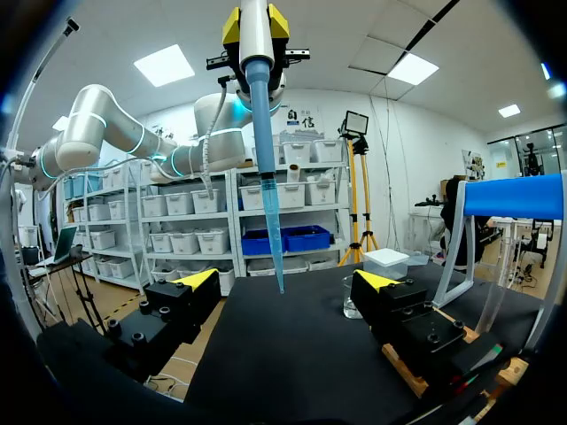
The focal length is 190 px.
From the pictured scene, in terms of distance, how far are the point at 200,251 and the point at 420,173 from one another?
10.893ft

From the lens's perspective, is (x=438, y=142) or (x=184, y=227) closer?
(x=184, y=227)

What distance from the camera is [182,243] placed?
1.703 metres

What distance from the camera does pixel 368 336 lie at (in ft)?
0.836

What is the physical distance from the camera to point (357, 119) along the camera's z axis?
1569 millimetres

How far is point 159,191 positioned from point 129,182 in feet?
1.526

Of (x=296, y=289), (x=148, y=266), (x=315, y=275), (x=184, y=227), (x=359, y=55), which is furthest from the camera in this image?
(x=184, y=227)

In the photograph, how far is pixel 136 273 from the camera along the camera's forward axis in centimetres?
164.3

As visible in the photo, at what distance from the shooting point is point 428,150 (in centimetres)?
245.9

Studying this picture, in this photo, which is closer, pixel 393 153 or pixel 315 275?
pixel 315 275

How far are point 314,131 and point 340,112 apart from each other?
51.5 cm

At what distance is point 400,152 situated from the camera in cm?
241.5

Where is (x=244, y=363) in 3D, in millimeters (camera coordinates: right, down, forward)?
(-68, 253, 216)

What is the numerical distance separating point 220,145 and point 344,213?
7.015 ft

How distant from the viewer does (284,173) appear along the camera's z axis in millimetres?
2108

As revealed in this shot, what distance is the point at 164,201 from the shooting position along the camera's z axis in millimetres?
1760

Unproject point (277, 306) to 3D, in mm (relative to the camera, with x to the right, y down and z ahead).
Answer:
(-23, 246, 413)

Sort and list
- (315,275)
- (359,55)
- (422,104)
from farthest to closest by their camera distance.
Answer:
(422,104) → (359,55) → (315,275)

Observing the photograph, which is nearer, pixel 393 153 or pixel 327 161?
pixel 327 161

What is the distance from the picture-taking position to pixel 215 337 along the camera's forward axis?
0.280 meters

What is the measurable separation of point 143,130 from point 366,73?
2567mm

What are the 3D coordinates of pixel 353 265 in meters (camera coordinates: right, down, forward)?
(0.245, 0.217, 0.641)

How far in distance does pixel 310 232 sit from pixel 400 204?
4.842ft
